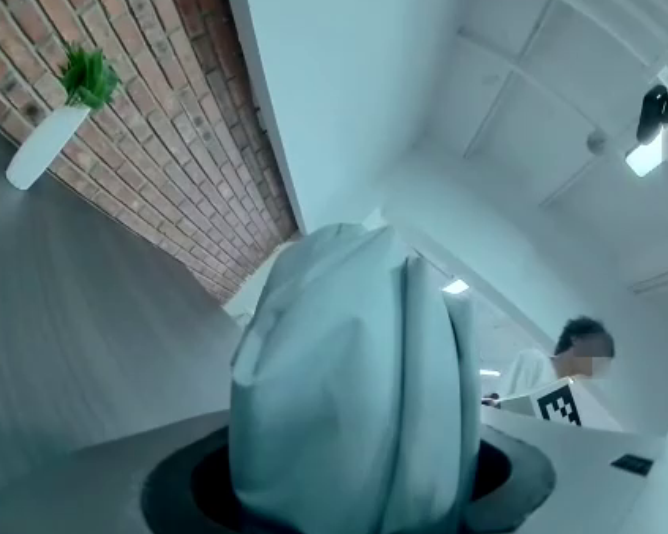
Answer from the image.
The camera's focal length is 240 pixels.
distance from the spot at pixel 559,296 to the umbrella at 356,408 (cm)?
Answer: 255.5 centimeters
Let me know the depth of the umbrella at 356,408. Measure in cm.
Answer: 6.4 centimeters
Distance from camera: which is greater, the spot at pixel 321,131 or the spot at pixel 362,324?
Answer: The spot at pixel 321,131
